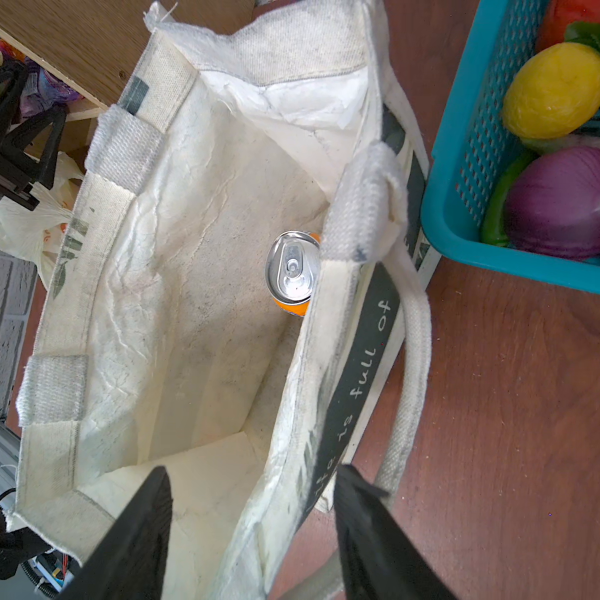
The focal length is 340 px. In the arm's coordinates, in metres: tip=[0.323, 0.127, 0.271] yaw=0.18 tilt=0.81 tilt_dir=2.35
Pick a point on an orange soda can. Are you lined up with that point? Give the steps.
Orange soda can: at (293, 267)
Spot straight below the gripper: (392, 393)
Offset right in the image ~ -0.051 m
Offset up in the image ~ 0.099 m
Image right, in the arm's axes = (cos(yaw), sin(yaw)) = (cos(0.18), sin(0.18)) = (0.984, 0.179)
Image up, in the arm's axes = (-sin(yaw), cos(yaw)) = (-0.179, 0.984)
Move = offset right * image right + offset up * image up = -0.051 * (0.984, 0.179) + 0.099 * (-0.179, 0.984) = (-0.068, 0.088) m
Target = tip + move = (0.323, 0.127) + (-0.068, 0.088) = (0.255, 0.215) m
Length of the move = sqrt((-0.068)**2 + 0.088**2) = 0.111 m
Lined up (within 0.02 m)? 0.111 >= 0.02, so no
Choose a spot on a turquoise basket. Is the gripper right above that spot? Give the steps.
Turquoise basket: at (473, 153)
Spot straight below the gripper: (392, 393)
Offset right in the image ~ 0.079 m
Offset up in the image ~ 0.170 m
Image right, in the arm's axes = (cos(yaw), sin(yaw)) = (cos(0.18), sin(0.18)) = (0.984, 0.179)
Image up, in the arm's axes = (-sin(yaw), cos(yaw)) = (-0.179, 0.984)
Move = offset right * image right + offset up * image up = 0.079 * (0.984, 0.179) + 0.170 * (-0.179, 0.984) = (0.047, 0.181) m
Target = tip + move = (0.323, 0.127) + (0.047, 0.181) = (0.370, 0.308) m
Length of the move = sqrt(0.047**2 + 0.181**2) = 0.187 m
Lined up (within 0.02 m)? 0.187 >= 0.02, so no
